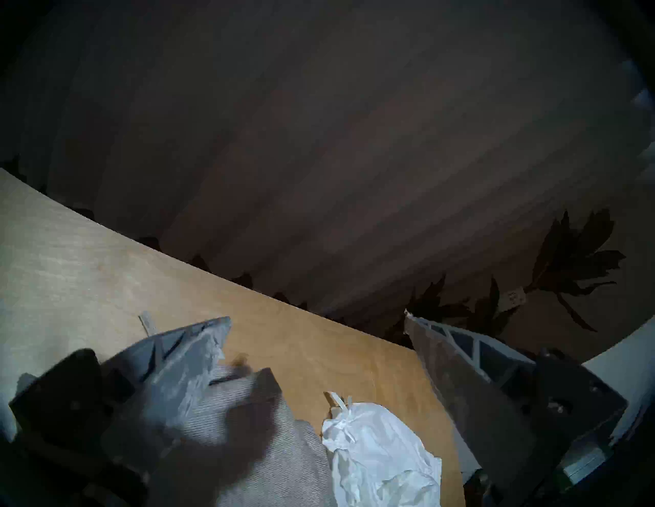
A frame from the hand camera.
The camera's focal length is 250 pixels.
Input: For this image, determine the depth of pixel (473, 259). [inches]
Output: roughly 46.6 in
Input: For this image, determine the depth of pixel (421, 288). [inches]
Output: roughly 48.9 in
Input: For this image, determine the depth of pixel (264, 43). [inches]
Output: roughly 19.5 in
Input: For this image, determine the depth of pixel (282, 16). [inches]
Output: roughly 17.9 in
Input: For this image, determine the depth of pixel (402, 406). [inches]
Output: roughly 17.1 in
Input: For this image, determine the depth of pixel (339, 183). [inches]
Output: roughly 31.9 in
Input: From where this photo was taken, how far away is pixel (403, 72)? [inches]
Output: roughly 22.0 in
Input: Can you estimate how far pixel (421, 288) is from pixel (264, 43)? [inches]
Output: roughly 46.4 in
